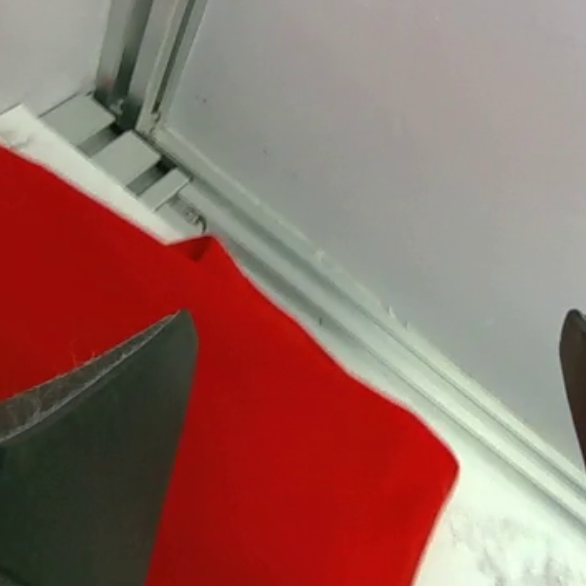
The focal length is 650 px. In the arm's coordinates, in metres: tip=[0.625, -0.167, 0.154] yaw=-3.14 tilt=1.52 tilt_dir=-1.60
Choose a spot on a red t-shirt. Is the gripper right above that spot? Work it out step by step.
Red t-shirt: pixel (264, 421)
Spot straight below the gripper: (224, 480)
Offset right in the picture: about 0.012 m
Offset up in the picture: about 0.025 m
Picture right, in the arm's axes = (cos(yaw), sin(yaw)) = (cos(-3.14), sin(-3.14)) = (-1.000, -0.002)
Picture up, in the arm's axes = (-sin(yaw), cos(yaw)) = (0.002, -1.000)
Move = offset right * picture right + offset up * picture up = 0.012 * (-1.000, -0.002) + 0.025 * (0.002, -1.000) = (-0.012, -0.025) m
New position = tip + move = (0.625, -0.167) + (-0.012, -0.025) = (0.613, -0.192) m
Distance to move = sqrt((-0.012)^2 + (-0.025)^2) = 0.028 m
Lined up (within 0.02 m)? 0.028 >= 0.02, so no
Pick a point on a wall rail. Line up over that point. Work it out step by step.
Wall rail: pixel (355, 313)
Spot straight below the gripper: (224, 480)
Offset right in the picture: about 0.059 m
Offset up in the picture: about 0.097 m
Picture right, in the arm's axes = (cos(yaw), sin(yaw)) = (cos(-3.14), sin(-3.14)) = (-1.000, -0.002)
Picture up, in the arm's axes = (-sin(yaw), cos(yaw)) = (0.002, -1.000)
Move = offset right * picture right + offset up * picture up = 0.059 * (-1.000, -0.002) + 0.097 * (0.002, -1.000) = (-0.059, -0.097) m
New position = tip + move = (0.625, -0.167) + (-0.059, -0.097) = (0.566, -0.264) m
Distance to move = sqrt((-0.059)^2 + (-0.097)^2) = 0.114 m
Lined up before moving (within 0.02 m)? 0.114 >= 0.02, so no
